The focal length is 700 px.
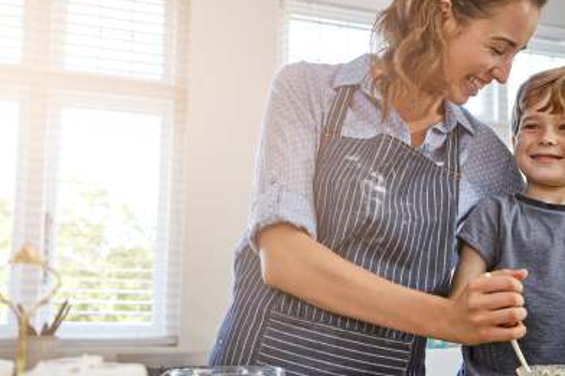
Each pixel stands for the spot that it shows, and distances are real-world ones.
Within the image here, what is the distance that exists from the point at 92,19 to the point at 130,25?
0.53ft

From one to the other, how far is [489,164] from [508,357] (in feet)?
1.32

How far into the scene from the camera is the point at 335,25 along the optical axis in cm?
341

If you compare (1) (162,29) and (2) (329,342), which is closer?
(2) (329,342)

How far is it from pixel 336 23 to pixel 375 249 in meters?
2.36

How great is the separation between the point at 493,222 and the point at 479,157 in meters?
0.15

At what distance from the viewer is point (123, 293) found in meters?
3.01

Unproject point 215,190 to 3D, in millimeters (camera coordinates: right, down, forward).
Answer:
(-292, 14, 3058)

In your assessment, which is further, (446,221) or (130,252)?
(130,252)

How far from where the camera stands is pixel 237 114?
312cm

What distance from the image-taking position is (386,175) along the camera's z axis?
1.29m

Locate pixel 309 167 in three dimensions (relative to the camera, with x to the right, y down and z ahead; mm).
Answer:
(47, -35, 1230)

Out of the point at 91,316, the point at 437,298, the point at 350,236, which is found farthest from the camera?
the point at 91,316

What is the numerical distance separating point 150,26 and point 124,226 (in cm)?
91

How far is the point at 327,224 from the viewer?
124cm

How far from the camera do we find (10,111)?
3.00m

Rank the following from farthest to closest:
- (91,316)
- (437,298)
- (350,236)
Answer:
(91,316) → (350,236) → (437,298)

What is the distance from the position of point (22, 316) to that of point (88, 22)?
2.73m

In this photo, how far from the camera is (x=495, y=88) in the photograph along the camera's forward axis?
12.1 feet

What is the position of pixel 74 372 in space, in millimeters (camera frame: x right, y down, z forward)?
(-169, 150, 563)

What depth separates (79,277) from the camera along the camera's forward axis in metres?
2.99

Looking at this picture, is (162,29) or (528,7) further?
(162,29)

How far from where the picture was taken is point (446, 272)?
4.28 feet
